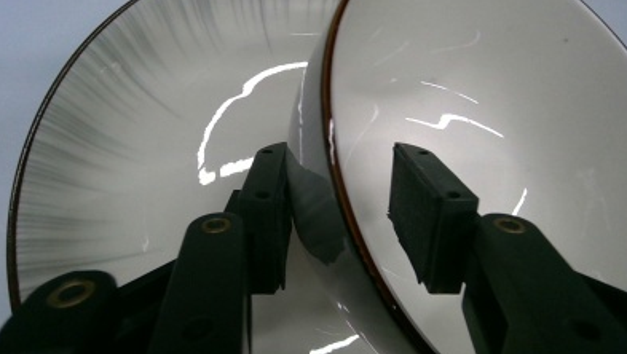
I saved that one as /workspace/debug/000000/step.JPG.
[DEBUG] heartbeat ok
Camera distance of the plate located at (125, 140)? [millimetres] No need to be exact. 101 mm
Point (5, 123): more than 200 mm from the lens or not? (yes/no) No
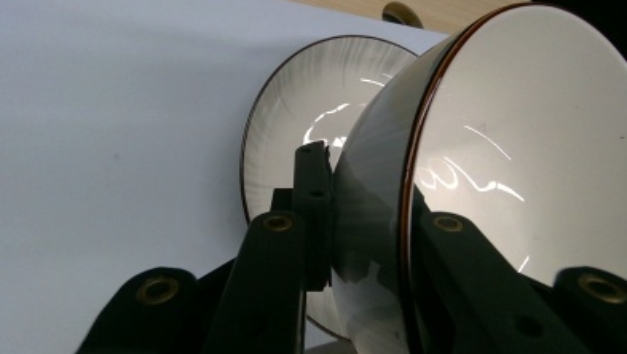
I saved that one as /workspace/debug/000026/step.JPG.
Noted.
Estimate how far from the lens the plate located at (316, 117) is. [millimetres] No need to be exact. 214 mm
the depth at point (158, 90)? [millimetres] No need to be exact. 184 mm
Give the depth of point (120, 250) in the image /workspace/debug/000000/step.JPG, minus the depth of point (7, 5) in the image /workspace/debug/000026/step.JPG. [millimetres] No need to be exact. -65 mm
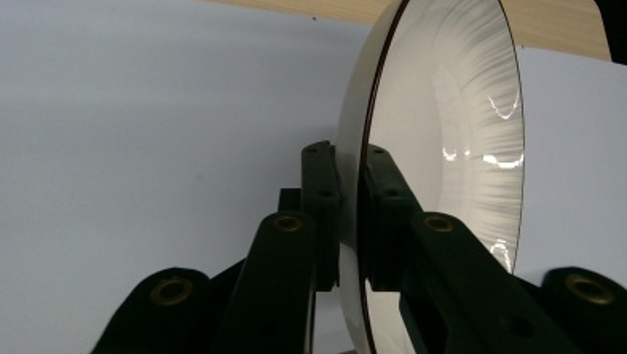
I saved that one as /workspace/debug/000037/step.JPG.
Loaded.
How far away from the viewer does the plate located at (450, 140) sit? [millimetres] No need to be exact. 181 mm
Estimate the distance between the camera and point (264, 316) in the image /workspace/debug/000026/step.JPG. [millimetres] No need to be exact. 50 mm
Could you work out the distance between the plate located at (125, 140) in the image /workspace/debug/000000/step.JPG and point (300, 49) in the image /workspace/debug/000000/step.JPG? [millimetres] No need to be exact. 74 mm
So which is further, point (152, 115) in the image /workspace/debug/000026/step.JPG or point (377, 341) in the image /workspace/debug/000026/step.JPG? Point (152, 115) in the image /workspace/debug/000026/step.JPG
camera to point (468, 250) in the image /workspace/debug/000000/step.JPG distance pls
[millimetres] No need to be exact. 68 mm
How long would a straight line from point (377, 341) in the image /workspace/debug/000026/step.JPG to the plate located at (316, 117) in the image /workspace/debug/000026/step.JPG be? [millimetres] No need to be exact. 155 mm
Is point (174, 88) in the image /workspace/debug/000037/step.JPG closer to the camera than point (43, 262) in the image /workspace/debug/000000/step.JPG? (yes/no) No
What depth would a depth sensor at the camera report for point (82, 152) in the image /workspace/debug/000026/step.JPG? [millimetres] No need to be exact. 161 mm
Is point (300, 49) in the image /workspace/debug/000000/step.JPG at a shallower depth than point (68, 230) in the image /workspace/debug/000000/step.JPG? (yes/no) No
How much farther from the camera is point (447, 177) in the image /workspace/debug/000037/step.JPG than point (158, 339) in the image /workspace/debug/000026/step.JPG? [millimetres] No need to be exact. 134 mm
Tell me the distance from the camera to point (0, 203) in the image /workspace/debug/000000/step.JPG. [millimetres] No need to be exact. 102 mm
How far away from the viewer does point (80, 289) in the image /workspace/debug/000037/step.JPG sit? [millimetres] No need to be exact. 162 mm
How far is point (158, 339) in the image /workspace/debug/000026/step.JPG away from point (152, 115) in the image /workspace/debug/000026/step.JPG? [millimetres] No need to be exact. 154 mm
